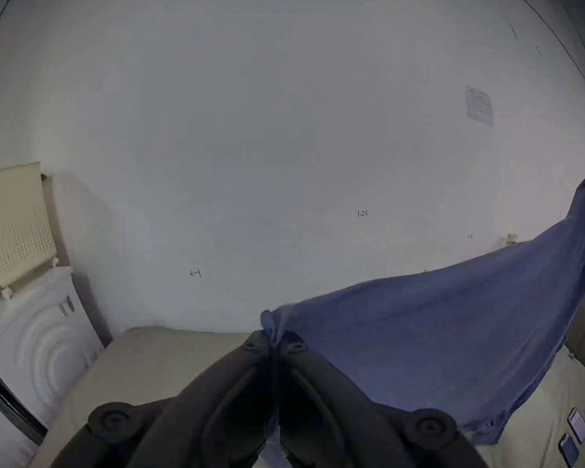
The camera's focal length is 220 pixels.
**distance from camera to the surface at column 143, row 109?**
around 59.0 centimeters

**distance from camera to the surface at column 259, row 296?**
around 83.7 centimeters

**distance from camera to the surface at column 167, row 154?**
around 65.3 centimeters

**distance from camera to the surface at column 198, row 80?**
around 58.7 centimeters

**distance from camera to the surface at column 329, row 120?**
around 67.6 centimeters

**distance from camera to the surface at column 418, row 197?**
around 78.4 centimeters

